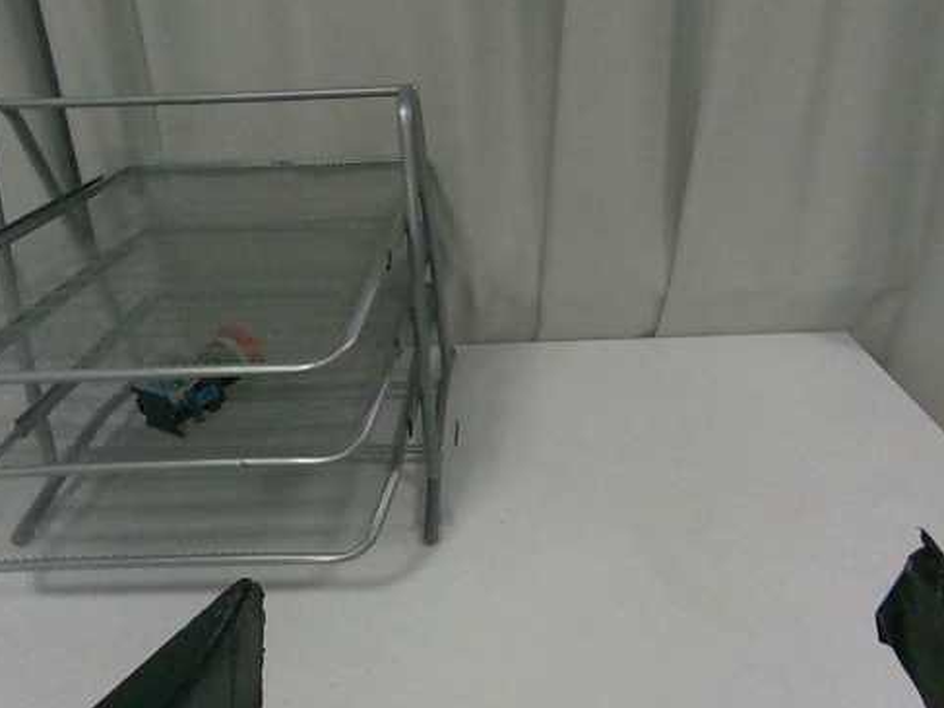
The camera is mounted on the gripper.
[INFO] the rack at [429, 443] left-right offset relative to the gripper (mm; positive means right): -47
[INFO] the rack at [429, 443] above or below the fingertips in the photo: above
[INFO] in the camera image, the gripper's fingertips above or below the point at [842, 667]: above
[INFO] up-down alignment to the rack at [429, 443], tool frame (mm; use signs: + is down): 212
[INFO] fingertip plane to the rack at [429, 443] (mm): 364
